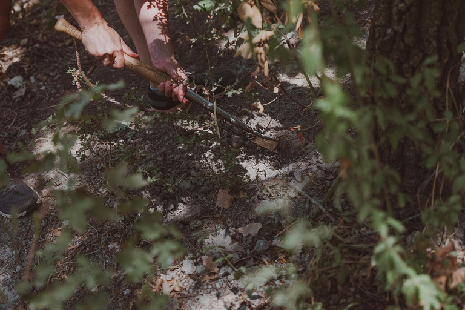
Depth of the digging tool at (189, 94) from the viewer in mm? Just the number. 1005
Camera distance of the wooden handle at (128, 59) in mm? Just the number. 1030
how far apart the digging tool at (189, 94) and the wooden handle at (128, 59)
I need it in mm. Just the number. 151
